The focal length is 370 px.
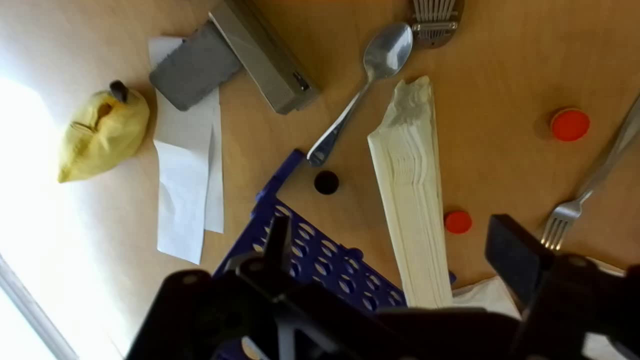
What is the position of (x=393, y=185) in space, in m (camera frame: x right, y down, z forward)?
(0.051, 0.002, 0.262)

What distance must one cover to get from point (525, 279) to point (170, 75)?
15.69 inches

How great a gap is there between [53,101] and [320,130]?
1.220 ft

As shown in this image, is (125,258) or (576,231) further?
(125,258)

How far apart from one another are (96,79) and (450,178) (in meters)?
0.453

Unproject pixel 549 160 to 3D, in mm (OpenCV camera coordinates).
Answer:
(239, -23, 387)

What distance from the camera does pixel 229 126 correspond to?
45.4 centimetres

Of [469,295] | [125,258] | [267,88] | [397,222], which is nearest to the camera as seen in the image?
[397,222]

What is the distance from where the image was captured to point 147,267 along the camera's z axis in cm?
61.6

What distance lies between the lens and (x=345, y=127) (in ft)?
1.378

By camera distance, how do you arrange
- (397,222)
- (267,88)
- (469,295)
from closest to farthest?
1. (397,222)
2. (267,88)
3. (469,295)

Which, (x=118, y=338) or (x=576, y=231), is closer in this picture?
(x=576, y=231)

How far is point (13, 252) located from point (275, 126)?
0.610 metres

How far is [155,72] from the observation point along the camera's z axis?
410 millimetres

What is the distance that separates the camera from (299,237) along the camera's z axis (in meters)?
0.403

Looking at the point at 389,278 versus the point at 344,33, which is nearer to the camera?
the point at 344,33

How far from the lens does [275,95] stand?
357 mm

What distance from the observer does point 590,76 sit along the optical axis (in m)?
0.343

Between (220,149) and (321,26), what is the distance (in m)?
0.200

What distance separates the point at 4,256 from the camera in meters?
0.699

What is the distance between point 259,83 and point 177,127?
0.560ft

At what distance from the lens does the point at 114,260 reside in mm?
629

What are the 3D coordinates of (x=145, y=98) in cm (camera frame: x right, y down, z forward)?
(-22.2, -10.5, 46.1)
